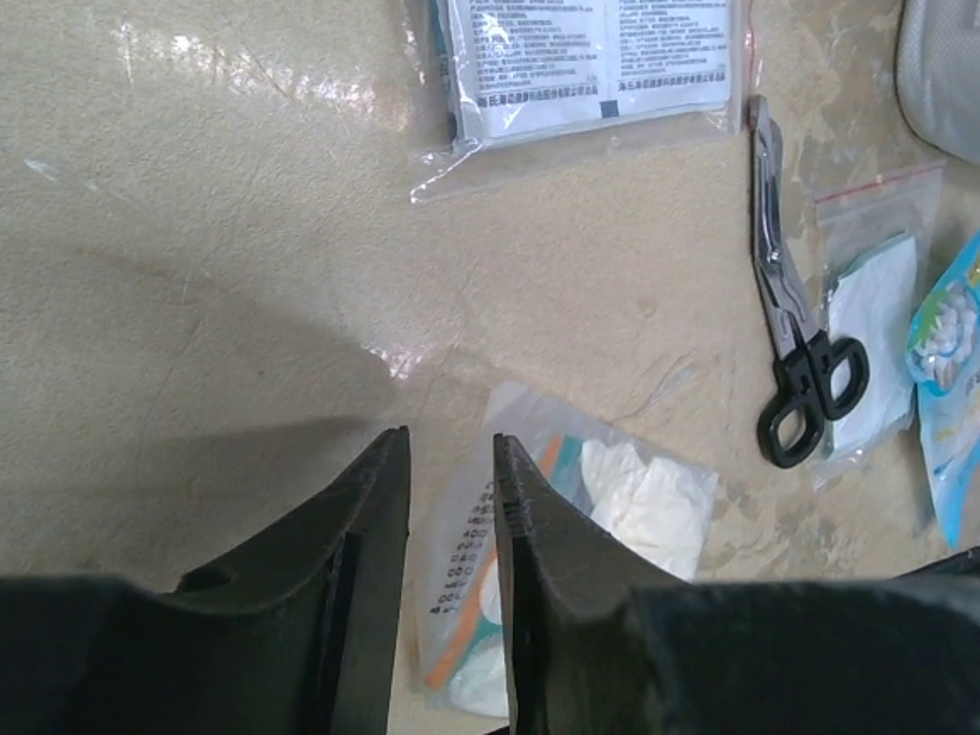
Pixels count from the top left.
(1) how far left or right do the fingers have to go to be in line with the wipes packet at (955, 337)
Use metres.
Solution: About 0.225 m right.
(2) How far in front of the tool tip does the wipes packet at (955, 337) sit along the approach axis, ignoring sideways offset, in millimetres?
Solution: 117 mm more.
